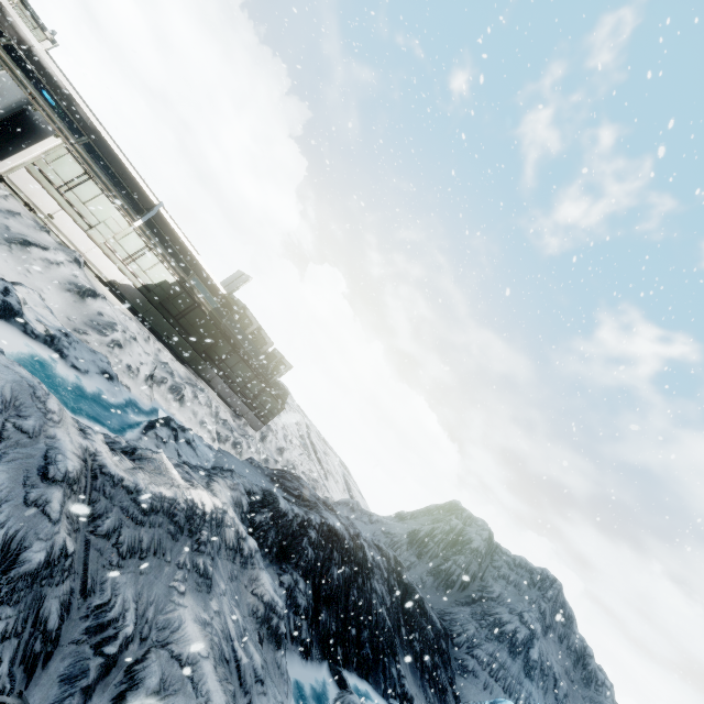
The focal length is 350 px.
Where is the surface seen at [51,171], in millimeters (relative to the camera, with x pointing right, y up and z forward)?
(-12587, 7570, 14727)

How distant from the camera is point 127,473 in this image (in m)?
5.77

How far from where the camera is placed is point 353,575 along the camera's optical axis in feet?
48.5

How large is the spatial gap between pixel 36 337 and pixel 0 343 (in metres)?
1.31

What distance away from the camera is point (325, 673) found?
34.5ft

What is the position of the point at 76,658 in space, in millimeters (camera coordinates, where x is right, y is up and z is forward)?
(-3096, -3442, 3955)

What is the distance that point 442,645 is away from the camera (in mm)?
20953

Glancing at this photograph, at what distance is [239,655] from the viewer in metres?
6.37

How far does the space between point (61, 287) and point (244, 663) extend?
525 inches

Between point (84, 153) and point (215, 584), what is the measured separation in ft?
60.0

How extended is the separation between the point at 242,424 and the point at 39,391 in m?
19.0

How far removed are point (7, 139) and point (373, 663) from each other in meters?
25.0

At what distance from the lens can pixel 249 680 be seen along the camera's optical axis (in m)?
6.26

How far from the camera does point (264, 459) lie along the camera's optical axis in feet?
77.0

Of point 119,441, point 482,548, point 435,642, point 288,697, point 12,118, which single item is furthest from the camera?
point 482,548

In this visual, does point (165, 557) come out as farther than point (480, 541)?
No

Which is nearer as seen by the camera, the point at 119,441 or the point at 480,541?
the point at 119,441

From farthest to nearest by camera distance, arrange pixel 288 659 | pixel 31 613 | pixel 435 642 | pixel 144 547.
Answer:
pixel 435 642
pixel 288 659
pixel 144 547
pixel 31 613

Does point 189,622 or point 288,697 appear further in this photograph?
point 288,697

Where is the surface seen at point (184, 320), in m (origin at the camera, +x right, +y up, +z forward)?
(-9.32, 1.74, 19.56)

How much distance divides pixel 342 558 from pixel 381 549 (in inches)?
310

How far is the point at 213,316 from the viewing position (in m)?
20.8

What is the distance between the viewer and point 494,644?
866 inches
